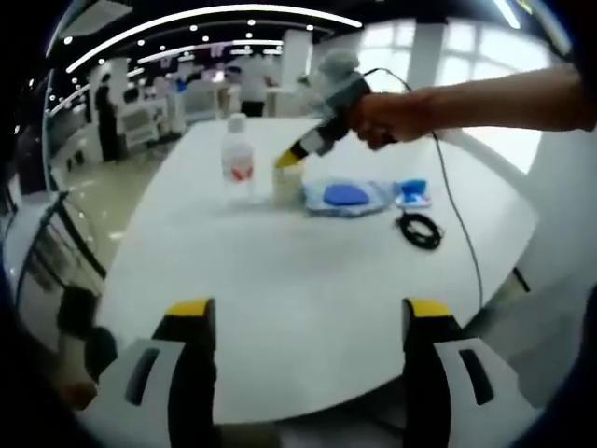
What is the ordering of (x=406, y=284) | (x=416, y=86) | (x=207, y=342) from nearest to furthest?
(x=207, y=342) < (x=406, y=284) < (x=416, y=86)

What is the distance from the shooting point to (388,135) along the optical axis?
0.23 meters

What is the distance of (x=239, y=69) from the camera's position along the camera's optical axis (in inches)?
81.19

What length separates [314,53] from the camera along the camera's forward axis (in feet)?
13.02

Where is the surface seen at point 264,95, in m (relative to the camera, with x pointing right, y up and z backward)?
(-0.571, 1.690, -2.305)

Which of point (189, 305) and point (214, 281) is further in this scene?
point (214, 281)

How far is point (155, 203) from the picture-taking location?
351mm

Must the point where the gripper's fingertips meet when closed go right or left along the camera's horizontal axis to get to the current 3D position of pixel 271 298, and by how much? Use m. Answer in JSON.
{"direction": "left", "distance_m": 0.042}

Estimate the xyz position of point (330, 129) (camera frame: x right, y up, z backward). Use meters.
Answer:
(0.032, 0.116, -0.237)

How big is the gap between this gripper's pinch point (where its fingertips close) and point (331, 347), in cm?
12.9

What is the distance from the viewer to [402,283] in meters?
0.28

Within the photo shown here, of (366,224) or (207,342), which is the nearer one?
(207,342)

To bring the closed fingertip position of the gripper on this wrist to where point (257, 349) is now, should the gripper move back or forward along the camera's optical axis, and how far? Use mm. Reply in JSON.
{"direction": "forward", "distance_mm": 62}

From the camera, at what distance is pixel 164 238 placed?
0.939ft

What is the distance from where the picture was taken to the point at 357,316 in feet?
0.76

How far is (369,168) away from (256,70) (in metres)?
2.47

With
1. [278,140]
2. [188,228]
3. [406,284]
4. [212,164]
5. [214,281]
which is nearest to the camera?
[214,281]

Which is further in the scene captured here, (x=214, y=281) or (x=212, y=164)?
(x=212, y=164)

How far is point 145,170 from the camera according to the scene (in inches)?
75.00

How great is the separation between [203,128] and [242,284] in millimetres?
852

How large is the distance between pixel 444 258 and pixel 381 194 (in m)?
0.21

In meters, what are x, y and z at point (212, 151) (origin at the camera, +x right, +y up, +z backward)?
(-0.308, 0.220, -0.573)

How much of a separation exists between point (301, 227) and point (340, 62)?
0.886 ft

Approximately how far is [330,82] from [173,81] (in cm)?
350.0

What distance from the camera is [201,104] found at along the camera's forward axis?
1.79m

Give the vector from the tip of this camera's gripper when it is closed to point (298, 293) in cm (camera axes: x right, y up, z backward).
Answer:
(-0.8, -4.9, -12.8)

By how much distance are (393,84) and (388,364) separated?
3.89 meters
